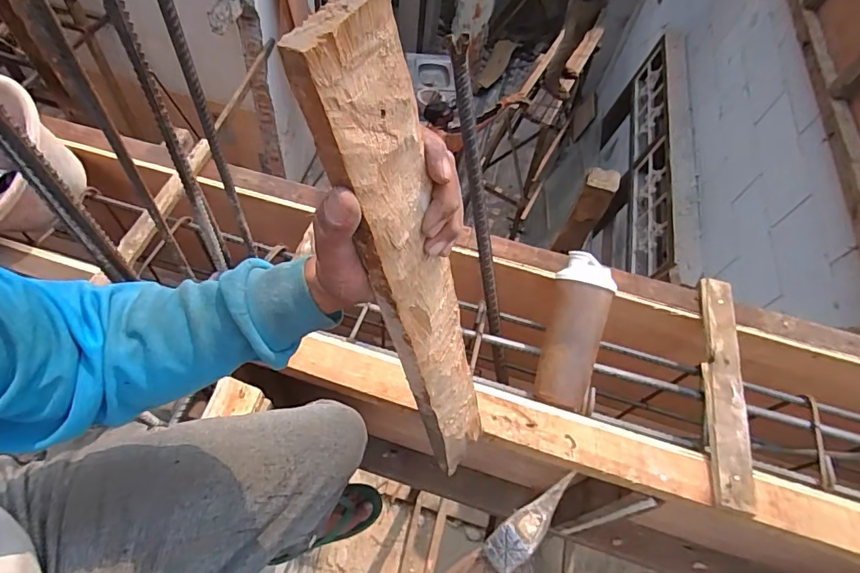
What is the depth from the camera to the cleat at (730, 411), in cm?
65.5
